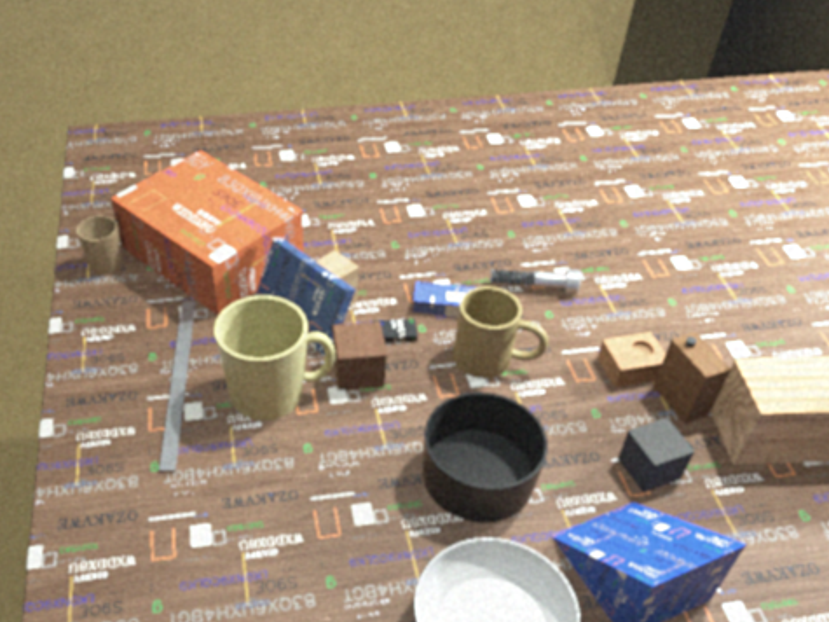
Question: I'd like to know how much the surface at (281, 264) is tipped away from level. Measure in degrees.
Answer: 65

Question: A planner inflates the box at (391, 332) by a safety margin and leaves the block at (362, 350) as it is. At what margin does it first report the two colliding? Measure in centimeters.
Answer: 1.7

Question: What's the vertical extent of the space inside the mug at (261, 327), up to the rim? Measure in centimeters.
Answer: 10.0

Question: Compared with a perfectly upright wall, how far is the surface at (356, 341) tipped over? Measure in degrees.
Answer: 90

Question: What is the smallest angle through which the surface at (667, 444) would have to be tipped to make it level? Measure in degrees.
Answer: 0

